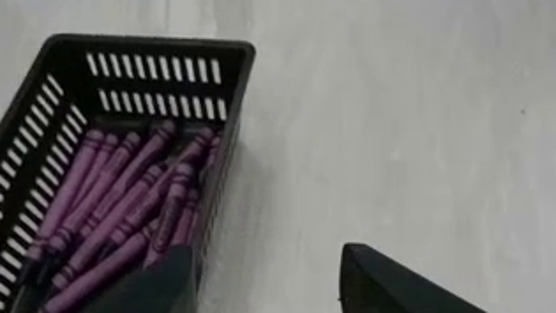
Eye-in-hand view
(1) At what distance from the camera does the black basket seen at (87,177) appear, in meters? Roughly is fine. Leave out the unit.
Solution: 0.29
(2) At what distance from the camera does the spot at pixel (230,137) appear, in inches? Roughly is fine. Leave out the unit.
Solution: 10
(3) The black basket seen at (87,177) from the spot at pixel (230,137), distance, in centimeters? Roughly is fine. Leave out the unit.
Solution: 9
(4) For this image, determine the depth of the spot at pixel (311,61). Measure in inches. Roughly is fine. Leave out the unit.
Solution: 14
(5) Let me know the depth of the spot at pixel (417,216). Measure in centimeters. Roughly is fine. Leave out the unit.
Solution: 28
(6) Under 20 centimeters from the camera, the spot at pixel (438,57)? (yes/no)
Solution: No.
